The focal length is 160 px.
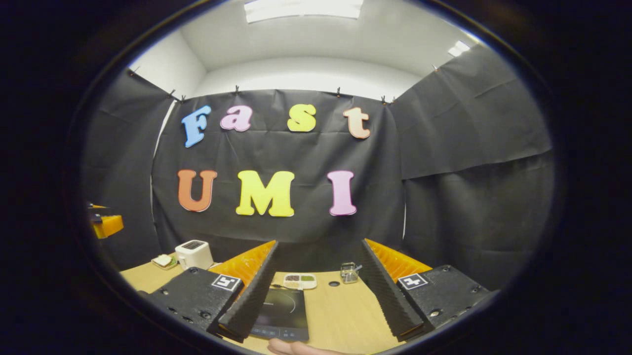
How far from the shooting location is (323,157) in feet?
3.310

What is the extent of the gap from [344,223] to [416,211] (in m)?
0.467

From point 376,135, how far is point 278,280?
120.7 cm

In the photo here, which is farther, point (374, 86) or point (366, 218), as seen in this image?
point (374, 86)

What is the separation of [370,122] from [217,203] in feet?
4.177

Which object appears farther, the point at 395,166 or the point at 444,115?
the point at 395,166

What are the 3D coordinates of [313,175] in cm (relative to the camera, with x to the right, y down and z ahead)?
(-2.7, -3.7, 98.3)

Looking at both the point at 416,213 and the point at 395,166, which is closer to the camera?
the point at 416,213

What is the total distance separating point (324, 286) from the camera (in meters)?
0.593

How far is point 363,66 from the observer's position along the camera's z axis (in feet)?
4.378

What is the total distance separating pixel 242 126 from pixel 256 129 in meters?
0.114

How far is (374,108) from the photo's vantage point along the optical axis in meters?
1.136

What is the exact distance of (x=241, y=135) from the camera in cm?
98.1

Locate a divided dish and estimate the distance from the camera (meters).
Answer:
(298, 281), 0.628 meters

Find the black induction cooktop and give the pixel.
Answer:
[281,313]

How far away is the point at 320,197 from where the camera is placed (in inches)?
37.71

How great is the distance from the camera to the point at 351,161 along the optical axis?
1.015m

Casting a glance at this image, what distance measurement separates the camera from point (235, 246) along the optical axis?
2.740ft

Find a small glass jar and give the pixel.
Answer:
(347, 272)

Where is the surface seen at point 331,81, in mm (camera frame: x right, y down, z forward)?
(131, -1073, 1217)
